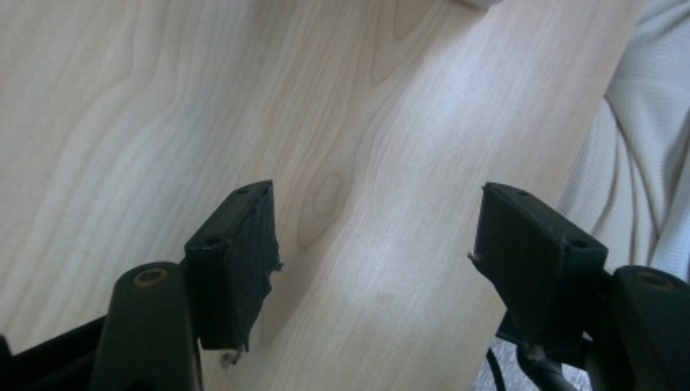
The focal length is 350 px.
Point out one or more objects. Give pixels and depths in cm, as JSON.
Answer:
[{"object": "pale sleeve", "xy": [643, 147], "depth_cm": 25.3}]

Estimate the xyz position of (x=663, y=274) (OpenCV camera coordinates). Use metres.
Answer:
(0.060, 0.015, 0.066)

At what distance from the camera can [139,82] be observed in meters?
0.181

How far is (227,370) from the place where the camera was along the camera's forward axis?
0.187m

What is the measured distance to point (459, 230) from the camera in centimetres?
19.9

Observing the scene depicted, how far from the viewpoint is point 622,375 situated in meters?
0.061

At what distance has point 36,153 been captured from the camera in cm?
17.6

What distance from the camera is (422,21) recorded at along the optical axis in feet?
0.642

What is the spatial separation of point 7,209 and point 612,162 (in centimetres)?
37.1

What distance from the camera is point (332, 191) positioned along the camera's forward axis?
19.2 centimetres

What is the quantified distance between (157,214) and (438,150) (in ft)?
0.507

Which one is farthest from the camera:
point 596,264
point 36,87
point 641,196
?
point 641,196

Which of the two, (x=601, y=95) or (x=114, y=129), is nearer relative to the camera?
(x=114, y=129)

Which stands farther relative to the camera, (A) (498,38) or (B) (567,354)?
(A) (498,38)

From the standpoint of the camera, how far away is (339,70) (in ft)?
0.627

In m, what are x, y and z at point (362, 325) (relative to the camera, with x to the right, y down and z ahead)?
(0.009, 0.071, 0.194)

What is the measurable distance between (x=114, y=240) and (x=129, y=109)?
0.221ft

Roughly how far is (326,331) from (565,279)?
0.478 ft
